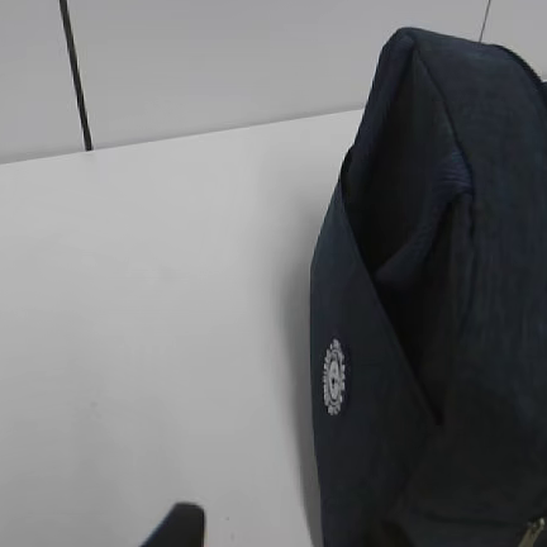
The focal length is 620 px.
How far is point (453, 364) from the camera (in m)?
0.201
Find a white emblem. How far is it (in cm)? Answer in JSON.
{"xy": [336, 360], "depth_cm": 28.8}
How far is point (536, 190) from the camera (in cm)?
21.8
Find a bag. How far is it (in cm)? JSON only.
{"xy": [493, 262], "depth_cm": 20.5}
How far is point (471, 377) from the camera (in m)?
0.199
